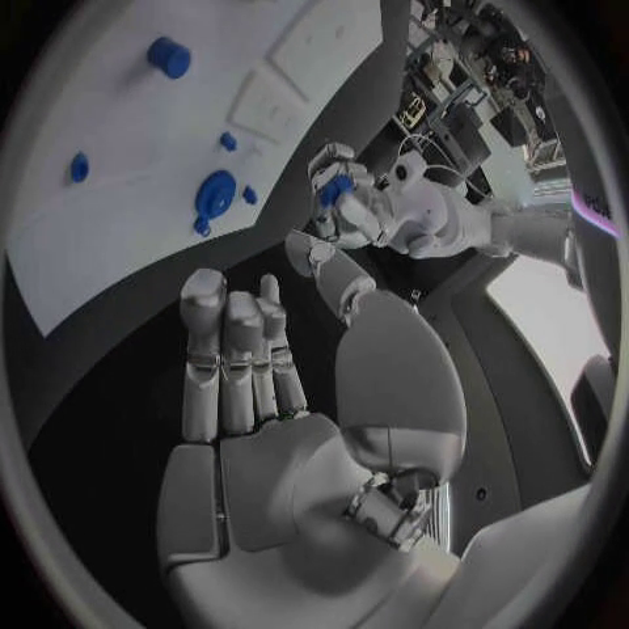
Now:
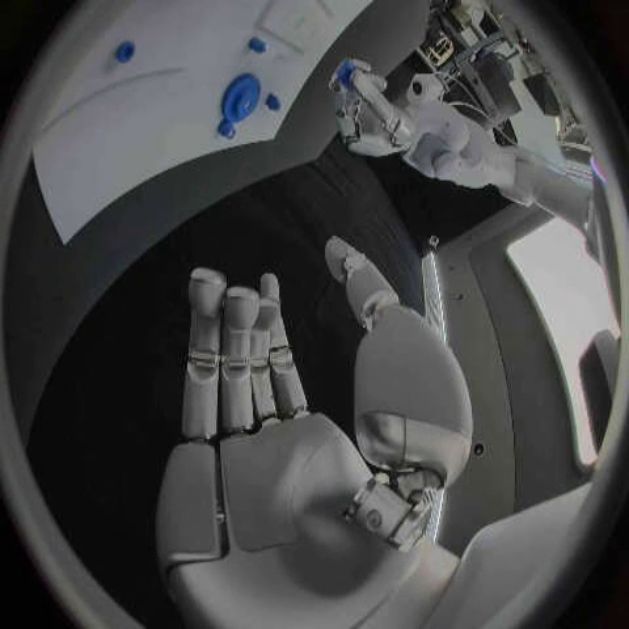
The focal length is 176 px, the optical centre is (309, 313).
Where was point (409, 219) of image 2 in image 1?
[390, 277]
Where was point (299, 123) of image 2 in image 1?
[278, 207]
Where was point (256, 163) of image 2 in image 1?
[236, 248]
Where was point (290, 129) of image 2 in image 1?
[269, 213]
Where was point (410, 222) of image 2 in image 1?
[391, 279]
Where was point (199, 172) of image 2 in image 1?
[179, 265]
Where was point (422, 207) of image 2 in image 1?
[402, 264]
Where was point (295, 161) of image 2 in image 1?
[276, 240]
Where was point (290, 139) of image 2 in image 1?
[270, 222]
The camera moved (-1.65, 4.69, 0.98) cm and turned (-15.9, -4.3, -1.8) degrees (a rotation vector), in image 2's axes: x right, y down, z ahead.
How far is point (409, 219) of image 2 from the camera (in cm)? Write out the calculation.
Match in image 1: (390, 277)
Lens distortion: too large to triangulate
Depth by eye ≈ 247.2 cm
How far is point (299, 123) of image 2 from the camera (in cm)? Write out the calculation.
Match in image 1: (278, 207)
Lens distortion: too large to triangulate
Depth by eye ≈ 33.9 cm
